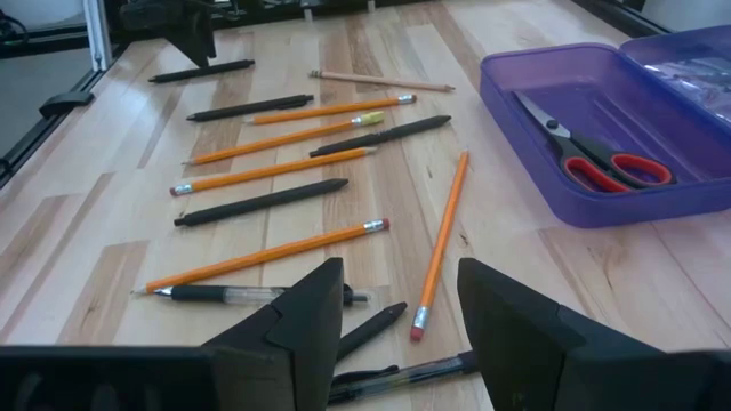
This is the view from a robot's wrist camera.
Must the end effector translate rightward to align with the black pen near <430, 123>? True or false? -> true
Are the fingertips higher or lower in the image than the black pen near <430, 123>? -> lower
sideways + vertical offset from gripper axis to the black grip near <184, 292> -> left: 13.2 centimeters, down: 8.2 centimeters
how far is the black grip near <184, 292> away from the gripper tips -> about 19.2 centimeters
